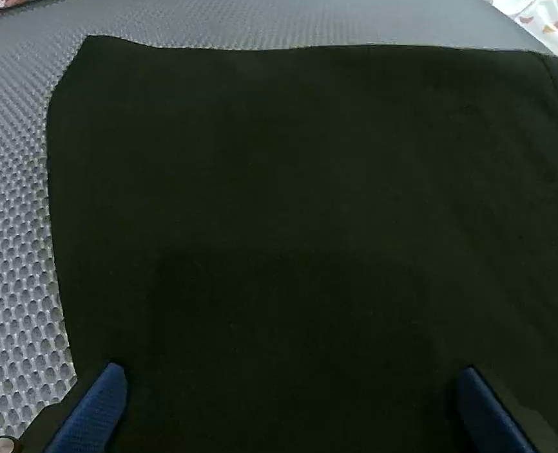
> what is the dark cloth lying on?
the dark cloth is lying on a grey textured surface.
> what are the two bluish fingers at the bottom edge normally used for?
gripping and picking things up
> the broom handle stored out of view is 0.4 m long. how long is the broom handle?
0.4 m
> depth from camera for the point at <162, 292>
Approximately 0.127 metres
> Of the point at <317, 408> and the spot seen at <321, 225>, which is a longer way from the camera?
The spot seen at <321, 225>
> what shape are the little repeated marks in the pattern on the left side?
small rounded hexagons
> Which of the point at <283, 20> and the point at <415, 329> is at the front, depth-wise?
The point at <415, 329>
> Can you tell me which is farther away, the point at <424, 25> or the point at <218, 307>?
The point at <424, 25>
